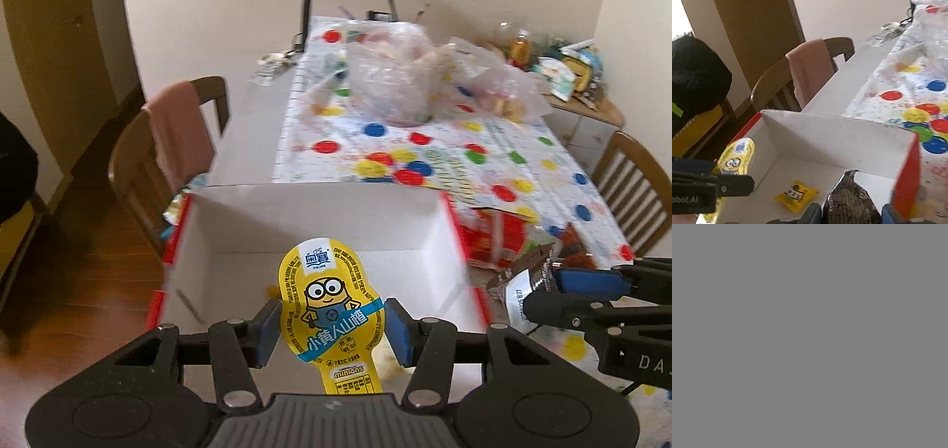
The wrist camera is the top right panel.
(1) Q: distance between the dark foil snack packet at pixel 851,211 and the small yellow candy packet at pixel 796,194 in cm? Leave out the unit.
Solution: 27
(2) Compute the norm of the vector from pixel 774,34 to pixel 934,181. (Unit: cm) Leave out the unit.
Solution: 252
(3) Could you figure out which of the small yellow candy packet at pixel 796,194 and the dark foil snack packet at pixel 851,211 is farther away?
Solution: small yellow candy packet
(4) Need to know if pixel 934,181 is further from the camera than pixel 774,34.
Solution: Nope
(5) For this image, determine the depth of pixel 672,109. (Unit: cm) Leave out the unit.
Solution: 157
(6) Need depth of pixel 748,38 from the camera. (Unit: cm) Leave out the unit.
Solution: 233
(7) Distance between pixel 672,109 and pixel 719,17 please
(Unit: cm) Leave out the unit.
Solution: 91
